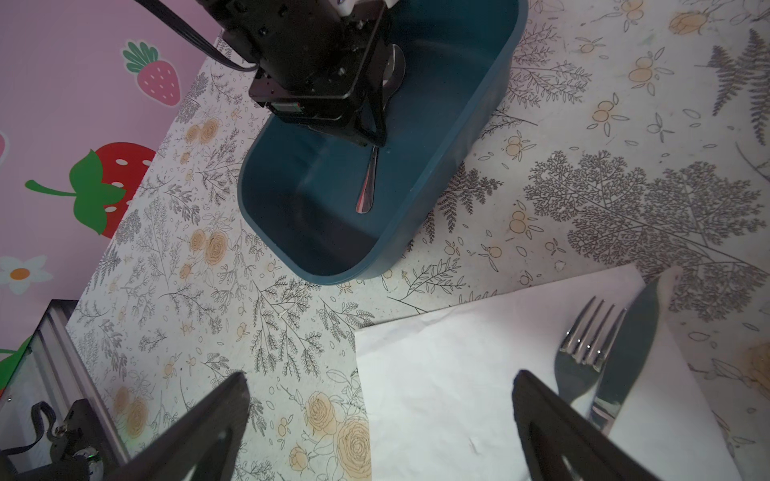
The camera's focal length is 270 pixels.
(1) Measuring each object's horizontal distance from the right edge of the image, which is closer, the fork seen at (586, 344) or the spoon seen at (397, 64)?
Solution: the fork
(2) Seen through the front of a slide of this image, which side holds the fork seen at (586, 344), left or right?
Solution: right
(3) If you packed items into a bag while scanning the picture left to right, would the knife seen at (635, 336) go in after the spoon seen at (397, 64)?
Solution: yes
